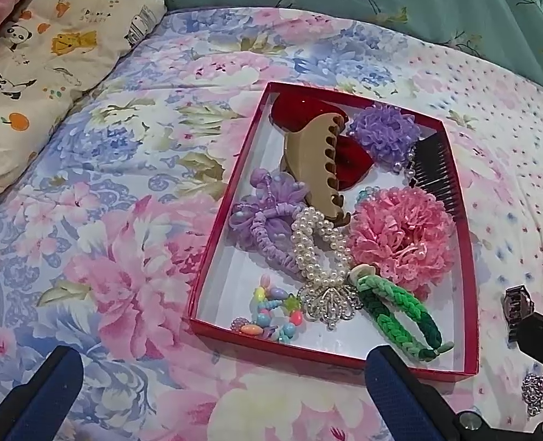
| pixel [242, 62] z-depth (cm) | 43.9 |
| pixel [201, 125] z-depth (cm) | 35.5 |
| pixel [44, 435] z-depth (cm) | 6.5 |
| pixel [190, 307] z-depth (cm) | 20.6 |
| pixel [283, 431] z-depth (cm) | 18.9 |
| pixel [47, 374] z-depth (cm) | 7.6 |
